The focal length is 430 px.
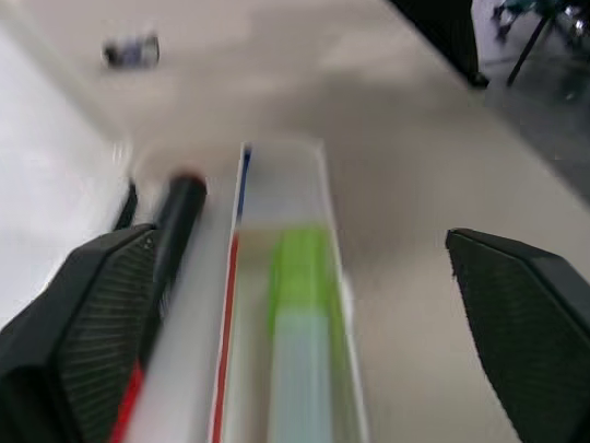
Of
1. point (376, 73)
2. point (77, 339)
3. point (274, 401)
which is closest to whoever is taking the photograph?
point (77, 339)

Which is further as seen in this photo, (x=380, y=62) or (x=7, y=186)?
(x=380, y=62)

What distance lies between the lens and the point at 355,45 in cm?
36.4

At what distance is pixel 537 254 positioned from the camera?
0.08 m

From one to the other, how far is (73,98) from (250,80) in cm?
15.1

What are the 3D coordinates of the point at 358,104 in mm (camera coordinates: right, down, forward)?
(43, -79, 291)

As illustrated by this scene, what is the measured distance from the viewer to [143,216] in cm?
21.1

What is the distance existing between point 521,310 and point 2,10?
8.01 inches

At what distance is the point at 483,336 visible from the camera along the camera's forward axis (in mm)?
88

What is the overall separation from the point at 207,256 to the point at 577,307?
14.8cm

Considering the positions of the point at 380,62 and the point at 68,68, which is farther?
the point at 380,62

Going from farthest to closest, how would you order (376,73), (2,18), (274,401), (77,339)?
(376,73), (2,18), (274,401), (77,339)

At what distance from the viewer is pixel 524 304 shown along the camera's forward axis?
0.07 metres

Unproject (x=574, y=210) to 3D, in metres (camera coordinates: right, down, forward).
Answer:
(0.135, -0.005, 0.213)

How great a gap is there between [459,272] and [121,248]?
0.07 m

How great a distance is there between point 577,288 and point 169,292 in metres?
0.14

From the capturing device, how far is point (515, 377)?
0.08 metres

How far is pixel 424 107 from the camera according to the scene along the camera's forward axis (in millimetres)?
286

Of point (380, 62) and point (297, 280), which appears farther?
point (380, 62)

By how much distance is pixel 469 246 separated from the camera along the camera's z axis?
94mm

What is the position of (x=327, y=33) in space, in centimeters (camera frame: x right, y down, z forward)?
(2.9, -16.8, 38.2)

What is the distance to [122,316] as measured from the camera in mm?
75
